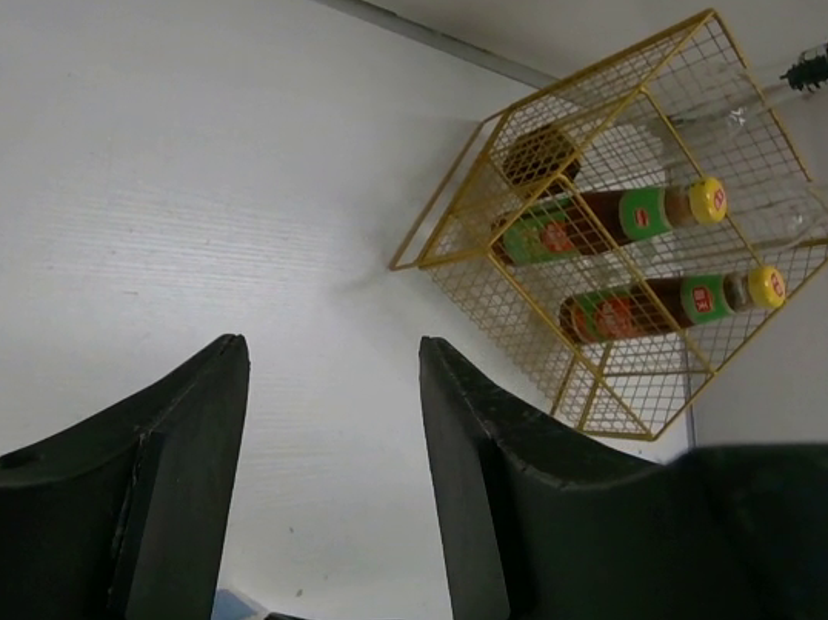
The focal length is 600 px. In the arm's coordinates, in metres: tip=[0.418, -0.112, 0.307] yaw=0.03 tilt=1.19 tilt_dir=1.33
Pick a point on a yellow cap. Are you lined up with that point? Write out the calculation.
Yellow cap: at (768, 286)
Going straight down, the gripper lands at: (98, 390)
Gap right in the picture ≈ 0.421 m
Gap up in the picture ≈ 0.074 m
Picture right, in the arm's axes = (cos(yaw), sin(yaw)) = (cos(0.03), sin(0.03)) = (1.000, 0.030)
Picture up, in the arm's axes = (-sin(yaw), cos(yaw)) = (-0.030, 1.000)
Move = gap right × picture right + gap up × picture up = 0.421 × (1.000, 0.030) + 0.074 × (-0.030, 1.000) = (0.419, 0.087) m
Target = tip + move = (0.418, -0.112) + (0.419, 0.087) = (0.837, -0.025) m
Distance to move = √(0.419² + 0.087²) = 0.428 m
Lined up (within 0.02 m)? 0.428 ≥ 0.02, so no
